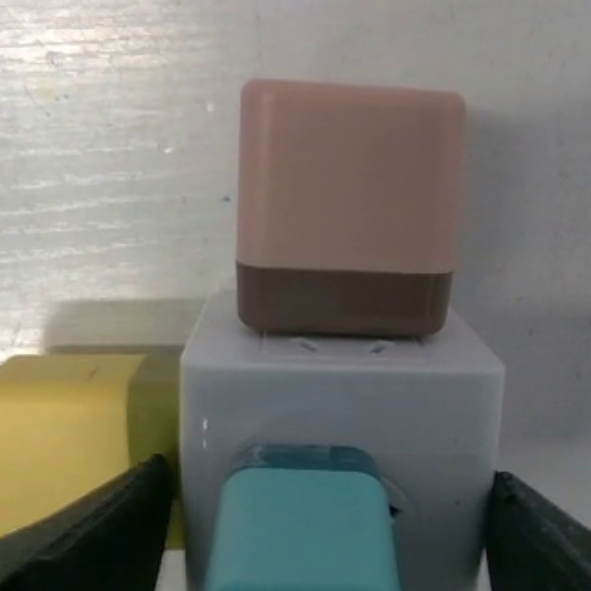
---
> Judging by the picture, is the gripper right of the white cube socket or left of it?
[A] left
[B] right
A
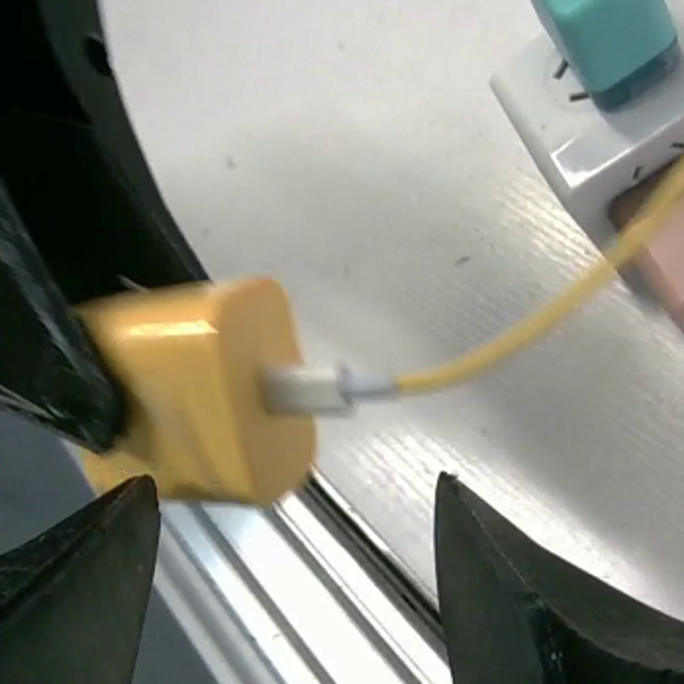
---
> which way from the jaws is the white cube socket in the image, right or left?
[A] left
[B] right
B
